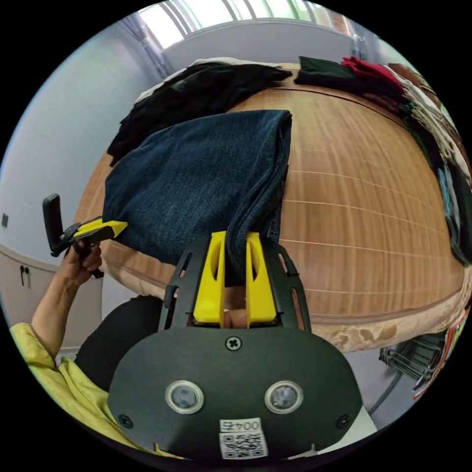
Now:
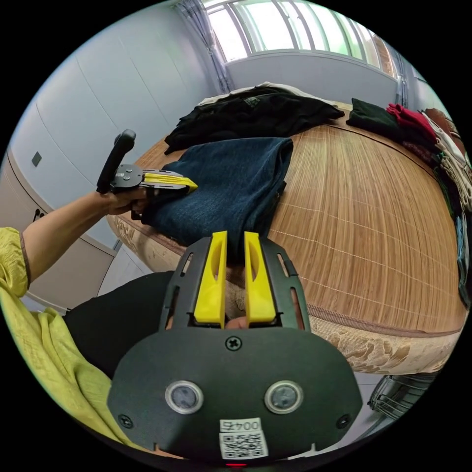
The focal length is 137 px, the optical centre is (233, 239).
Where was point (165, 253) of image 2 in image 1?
[127, 276]
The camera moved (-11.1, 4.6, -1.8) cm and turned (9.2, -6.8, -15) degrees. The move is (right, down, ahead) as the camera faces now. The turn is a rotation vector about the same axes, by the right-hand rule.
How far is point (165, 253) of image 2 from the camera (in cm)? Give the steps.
Same point in image 1: (127, 276)
Lens distortion: too large to triangulate
Depth ≈ 37.9 cm
